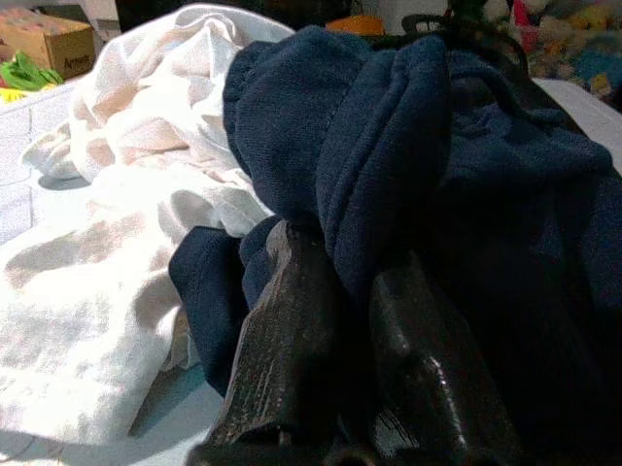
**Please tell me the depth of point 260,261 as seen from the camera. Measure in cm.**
Around 10.8 cm.

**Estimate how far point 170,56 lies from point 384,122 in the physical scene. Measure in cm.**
Somewhere around 21.2 cm.

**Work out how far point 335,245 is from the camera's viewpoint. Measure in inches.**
Approximately 2.8 in.

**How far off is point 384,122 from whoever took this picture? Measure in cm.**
About 6.8 cm from the camera.

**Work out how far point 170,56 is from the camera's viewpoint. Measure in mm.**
Roughly 235 mm from the viewpoint.

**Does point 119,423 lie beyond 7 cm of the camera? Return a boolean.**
true

